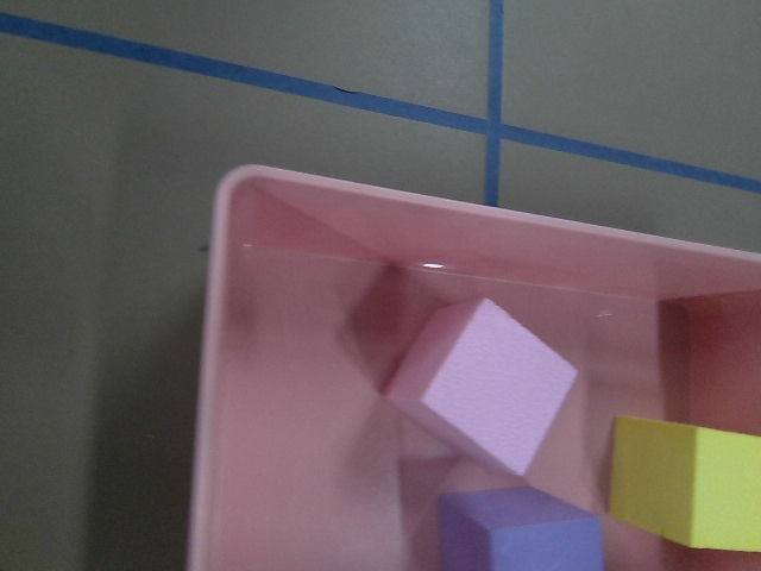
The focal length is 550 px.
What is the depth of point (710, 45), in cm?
41.5
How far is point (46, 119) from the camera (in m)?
0.277
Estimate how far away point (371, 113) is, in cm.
32.9
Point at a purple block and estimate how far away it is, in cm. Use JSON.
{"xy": [514, 528], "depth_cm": 25.8}
